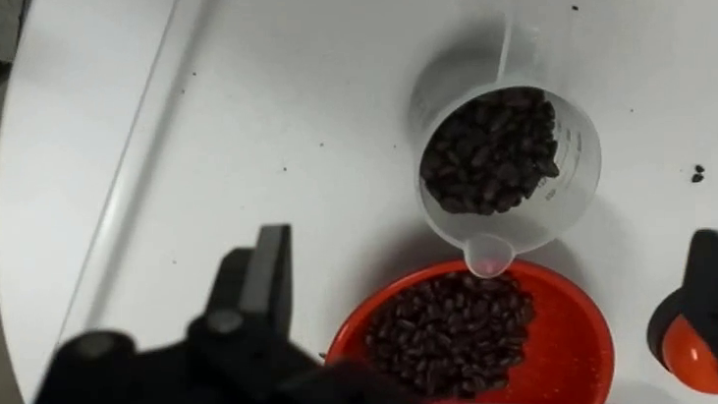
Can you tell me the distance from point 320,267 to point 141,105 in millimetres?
144

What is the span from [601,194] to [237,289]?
342mm

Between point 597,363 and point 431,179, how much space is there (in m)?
0.14

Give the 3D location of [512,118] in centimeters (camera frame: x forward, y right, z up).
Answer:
(38.4, 8.1, 4.5)

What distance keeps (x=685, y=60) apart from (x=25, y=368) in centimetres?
43.6

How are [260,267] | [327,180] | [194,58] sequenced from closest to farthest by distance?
[260,267] < [194,58] < [327,180]

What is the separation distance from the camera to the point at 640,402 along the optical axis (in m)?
0.50

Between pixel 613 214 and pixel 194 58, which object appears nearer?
pixel 194 58

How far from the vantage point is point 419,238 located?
0.43 metres

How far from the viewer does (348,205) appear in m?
0.42

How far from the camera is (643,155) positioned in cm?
41.9

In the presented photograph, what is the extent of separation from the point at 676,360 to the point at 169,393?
40.7cm

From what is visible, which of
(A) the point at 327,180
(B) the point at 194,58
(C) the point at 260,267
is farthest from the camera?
(A) the point at 327,180

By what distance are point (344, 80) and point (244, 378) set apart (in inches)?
11.73

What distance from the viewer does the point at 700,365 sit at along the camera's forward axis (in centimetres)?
43.7

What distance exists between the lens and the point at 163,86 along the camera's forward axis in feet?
1.21

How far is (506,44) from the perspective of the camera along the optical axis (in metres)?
0.38

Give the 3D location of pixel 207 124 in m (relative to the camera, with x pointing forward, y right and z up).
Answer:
(0.394, -0.083, 0.043)

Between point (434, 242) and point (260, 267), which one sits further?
point (434, 242)

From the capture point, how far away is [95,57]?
0.38 meters

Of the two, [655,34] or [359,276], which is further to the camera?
[359,276]

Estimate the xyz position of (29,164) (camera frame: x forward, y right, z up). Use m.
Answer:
(0.401, -0.185, 0.021)

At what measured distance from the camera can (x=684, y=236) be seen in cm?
44.4
